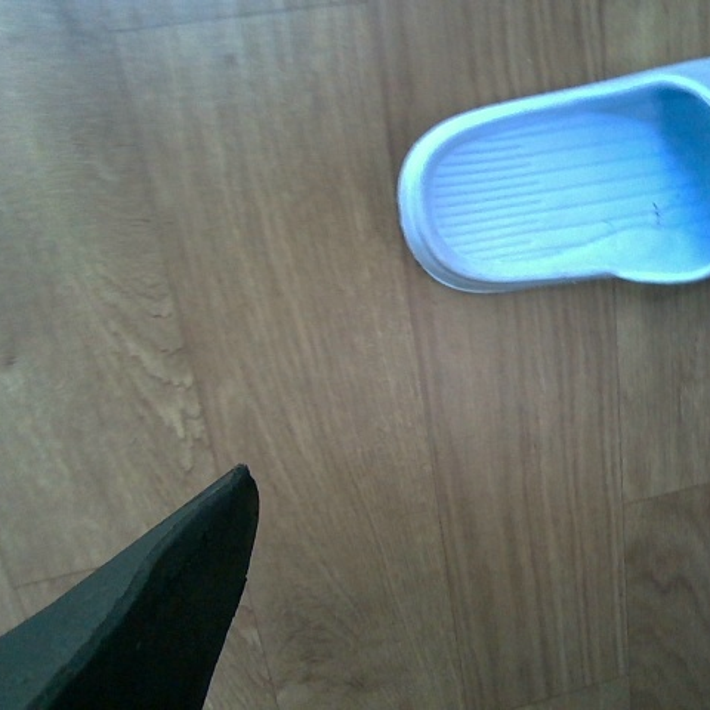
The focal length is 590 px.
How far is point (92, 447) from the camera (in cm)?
28.1
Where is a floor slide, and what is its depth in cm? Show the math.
Position in the image: (647, 169)
Edge pixels: (626, 76), (667, 282)
Apparent span = √((667 - 626)² + (282 - 76)²) = 210 px
True span ≈ 9.1 cm
Distance from the camera = focal length × true span / apparent span = 590 × 9.1 / 210 = 25.6 cm
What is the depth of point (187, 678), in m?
0.079
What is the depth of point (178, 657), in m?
0.076
